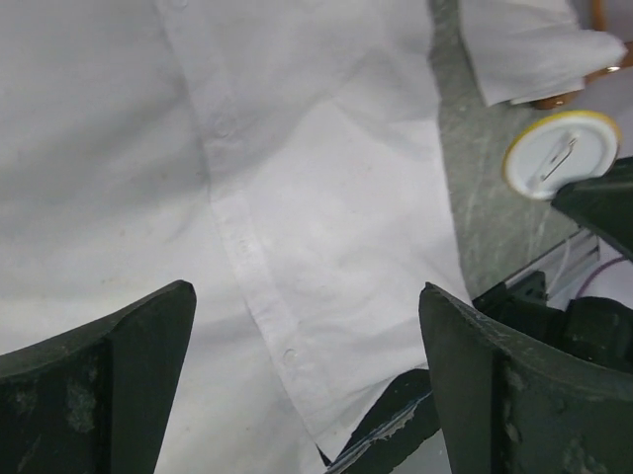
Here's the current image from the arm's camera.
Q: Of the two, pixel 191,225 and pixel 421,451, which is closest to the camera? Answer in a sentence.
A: Looking at pixel 191,225 and pixel 421,451, the camera sits closer to pixel 191,225.
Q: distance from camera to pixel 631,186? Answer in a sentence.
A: From the lens, pixel 631,186 is about 16.7 centimeters away.
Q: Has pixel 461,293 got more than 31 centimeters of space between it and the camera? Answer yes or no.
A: yes
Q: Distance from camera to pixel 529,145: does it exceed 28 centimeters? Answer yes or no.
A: no
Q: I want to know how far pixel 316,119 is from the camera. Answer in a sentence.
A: In camera coordinates, pixel 316,119 has a depth of 32.0 centimeters.
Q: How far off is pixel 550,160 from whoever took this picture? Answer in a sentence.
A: The distance from the camera to pixel 550,160 is 16.9 centimeters.
